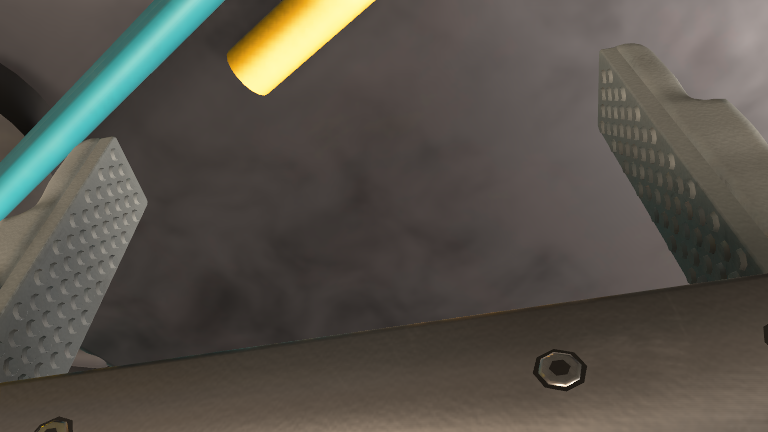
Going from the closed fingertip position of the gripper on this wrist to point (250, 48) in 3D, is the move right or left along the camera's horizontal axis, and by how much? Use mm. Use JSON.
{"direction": "left", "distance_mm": 53}

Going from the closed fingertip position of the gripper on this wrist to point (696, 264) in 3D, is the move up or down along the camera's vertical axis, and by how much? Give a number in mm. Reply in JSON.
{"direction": "down", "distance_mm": 28}

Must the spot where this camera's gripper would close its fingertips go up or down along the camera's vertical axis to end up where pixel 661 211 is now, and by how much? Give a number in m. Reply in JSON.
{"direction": "down", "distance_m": 0.019}

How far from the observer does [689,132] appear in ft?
0.35

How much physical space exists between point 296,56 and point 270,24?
0.68 inches

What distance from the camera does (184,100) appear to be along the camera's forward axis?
0.32 metres

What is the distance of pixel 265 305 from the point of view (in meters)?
0.41

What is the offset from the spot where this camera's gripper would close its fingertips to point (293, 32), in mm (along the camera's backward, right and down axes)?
(-125, -33, -59)

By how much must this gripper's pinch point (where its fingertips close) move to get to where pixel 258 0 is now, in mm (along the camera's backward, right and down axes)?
(-142, -51, -78)

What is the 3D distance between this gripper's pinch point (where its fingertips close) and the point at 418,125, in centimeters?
18.5

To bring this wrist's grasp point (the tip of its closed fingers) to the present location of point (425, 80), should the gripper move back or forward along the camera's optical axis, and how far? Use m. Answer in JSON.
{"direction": "forward", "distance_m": 0.167}

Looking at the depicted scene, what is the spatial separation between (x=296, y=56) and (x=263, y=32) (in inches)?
0.68

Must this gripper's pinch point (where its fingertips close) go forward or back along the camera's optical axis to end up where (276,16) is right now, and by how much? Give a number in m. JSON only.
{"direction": "forward", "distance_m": 0.126}

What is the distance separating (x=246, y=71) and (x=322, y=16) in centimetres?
4.3

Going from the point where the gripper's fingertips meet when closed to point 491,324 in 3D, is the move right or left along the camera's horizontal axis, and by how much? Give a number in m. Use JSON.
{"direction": "right", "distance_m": 0.017}

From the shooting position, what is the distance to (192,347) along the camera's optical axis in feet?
1.41

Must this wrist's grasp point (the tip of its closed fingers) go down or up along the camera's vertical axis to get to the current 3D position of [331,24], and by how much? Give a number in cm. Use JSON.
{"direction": "up", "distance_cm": 6.2}

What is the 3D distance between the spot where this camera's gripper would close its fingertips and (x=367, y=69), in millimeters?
171

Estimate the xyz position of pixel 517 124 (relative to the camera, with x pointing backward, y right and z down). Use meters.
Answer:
(-0.334, 0.069, -0.047)

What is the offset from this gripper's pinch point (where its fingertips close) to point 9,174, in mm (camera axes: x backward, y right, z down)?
(-53, -113, 7)
